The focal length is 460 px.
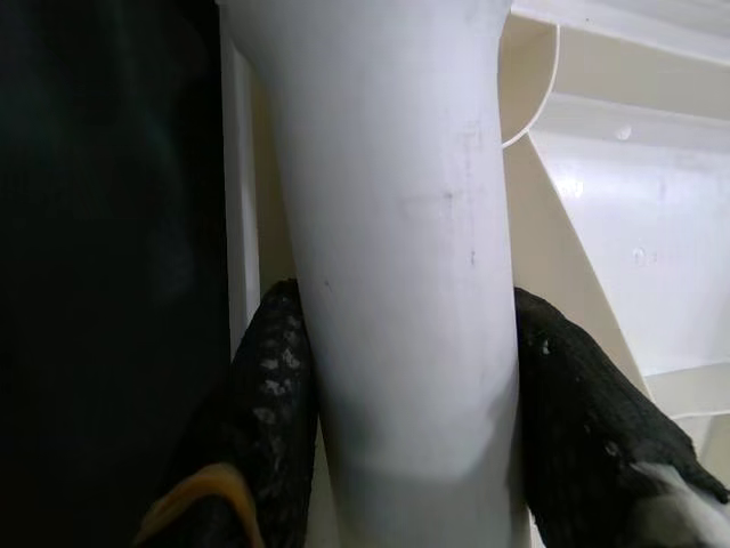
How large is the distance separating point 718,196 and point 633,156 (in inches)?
2.29

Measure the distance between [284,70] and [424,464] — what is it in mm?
62

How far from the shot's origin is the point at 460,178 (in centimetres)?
6.6

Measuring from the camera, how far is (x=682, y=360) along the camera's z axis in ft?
0.750

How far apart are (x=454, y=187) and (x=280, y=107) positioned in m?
0.029

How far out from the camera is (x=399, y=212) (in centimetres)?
6.7

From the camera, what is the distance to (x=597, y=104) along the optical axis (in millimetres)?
196

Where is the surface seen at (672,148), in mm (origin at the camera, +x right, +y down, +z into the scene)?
(151, -60, 224)

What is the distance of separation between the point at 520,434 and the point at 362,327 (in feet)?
0.105

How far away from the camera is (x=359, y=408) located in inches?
2.83

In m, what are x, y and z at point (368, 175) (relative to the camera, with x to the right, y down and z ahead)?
(0.001, -0.014, 0.066)

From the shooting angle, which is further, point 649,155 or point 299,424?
point 649,155

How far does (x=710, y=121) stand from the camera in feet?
0.701

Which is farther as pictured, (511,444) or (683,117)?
(683,117)

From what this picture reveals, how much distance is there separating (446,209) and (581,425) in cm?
3.5

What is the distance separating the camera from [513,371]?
2.81 inches

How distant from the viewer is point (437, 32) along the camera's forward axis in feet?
0.201

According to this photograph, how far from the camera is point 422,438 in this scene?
0.070 meters

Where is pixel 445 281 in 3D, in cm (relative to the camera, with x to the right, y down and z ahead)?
(1.2, 0.2, 6.8)
